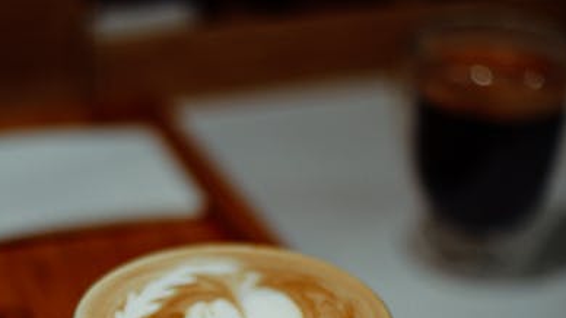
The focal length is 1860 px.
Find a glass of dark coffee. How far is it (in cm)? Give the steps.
Location: (487, 134)
Edge pixels: (476, 269), (496, 18)
Apparent size = sqrt((496 - 476)**2 + (269 - 18)**2) = 252 px
Physical size ~ 11.8 cm
Distance from the camera = focal length * physical size / apparent size = 1860 * 11.8 / 252 = 87.1 cm
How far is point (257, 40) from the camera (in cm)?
104.9
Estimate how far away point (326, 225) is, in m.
0.924
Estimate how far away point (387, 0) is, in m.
1.078
